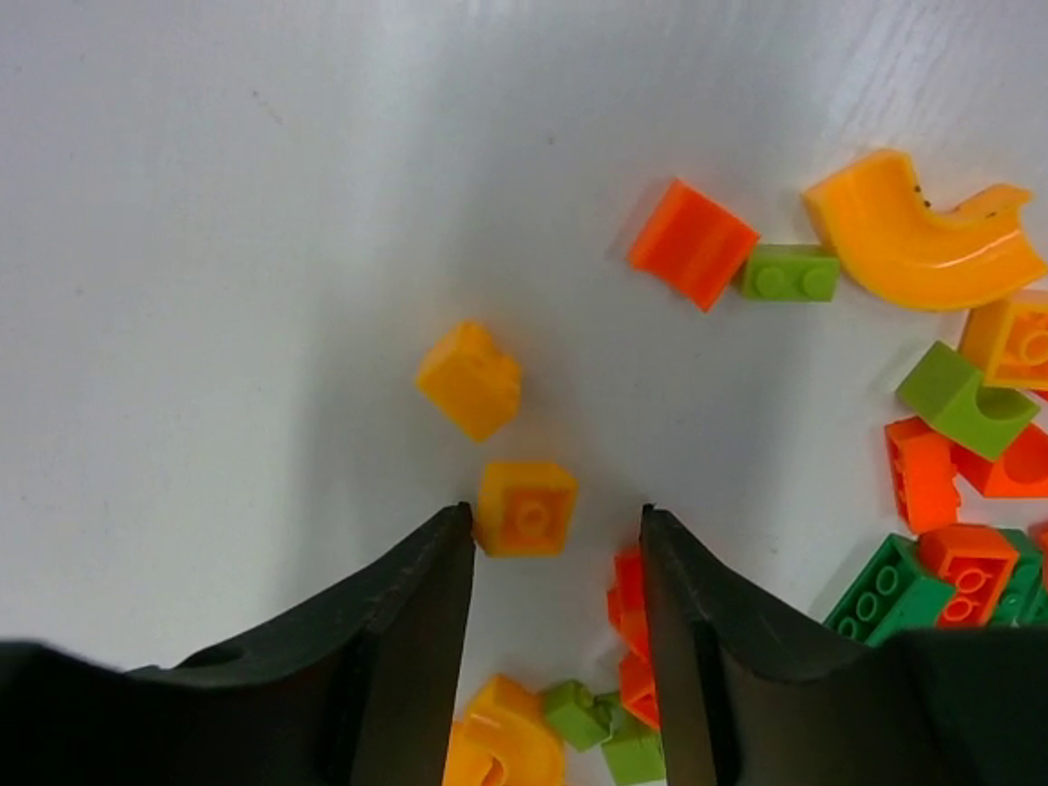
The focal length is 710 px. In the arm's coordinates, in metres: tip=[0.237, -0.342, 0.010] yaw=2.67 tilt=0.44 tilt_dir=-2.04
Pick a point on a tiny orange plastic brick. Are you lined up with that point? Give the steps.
Tiny orange plastic brick: at (525, 497)
Where the gripper would land: (554, 523)
Error right in the picture ≈ -0.005 m
Error up in the picture ≈ 0.013 m
Picture right, in the arm's axes = (cos(yaw), sin(yaw)) = (cos(2.67), sin(2.67)) = (-0.891, 0.454)
Picture up, in the arm's axes = (-sin(yaw), cos(yaw)) = (-0.454, -0.891)
Move = error right × picture right + error up × picture up = -0.005 × (-0.891, 0.454) + 0.013 × (-0.454, -0.891) = (-0.001, -0.014) m
New position = tip + move = (0.237, -0.342) + (-0.001, -0.014) = (0.236, -0.356) m
Distance to move = √((-0.001)² + (-0.014)²) = 0.014 m
Lined up (within 0.02 m)? 0.014 < 0.02, so yes
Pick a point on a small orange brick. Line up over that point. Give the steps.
Small orange brick: at (694, 243)
Where the gripper would land: (554, 523)
Error right in the picture ≈ 0.025 m
Error up in the picture ≈ 0.059 m
Picture right, in the arm's axes = (cos(yaw), sin(yaw)) = (cos(2.67), sin(2.67)) = (-0.891, 0.454)
Picture up, in the arm's axes = (-sin(yaw), cos(yaw)) = (-0.454, -0.891)
Move = error right × picture right + error up × picture up = 0.025 × (-0.891, 0.454) + 0.059 × (-0.454, -0.891) = (-0.049, -0.041) m
New position = tip + move = (0.237, -0.342) + (-0.049, -0.041) = (0.188, -0.383) m
Distance to move = √((-0.049)² + (-0.041)²) = 0.064 m
Lined up to begin with (within 0.02 m)? 0.064 ≥ 0.02, so no
